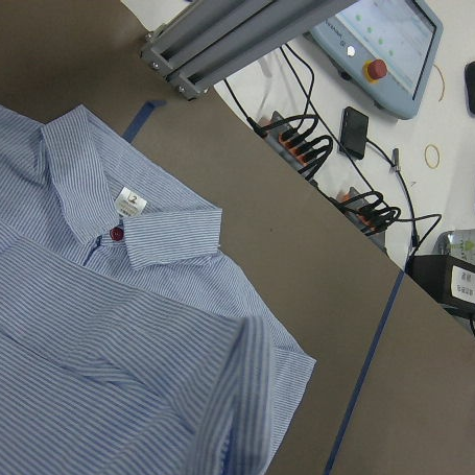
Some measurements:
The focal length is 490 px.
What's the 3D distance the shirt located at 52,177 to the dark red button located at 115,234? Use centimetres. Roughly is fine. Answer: 7
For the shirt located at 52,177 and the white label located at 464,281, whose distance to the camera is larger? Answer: white label
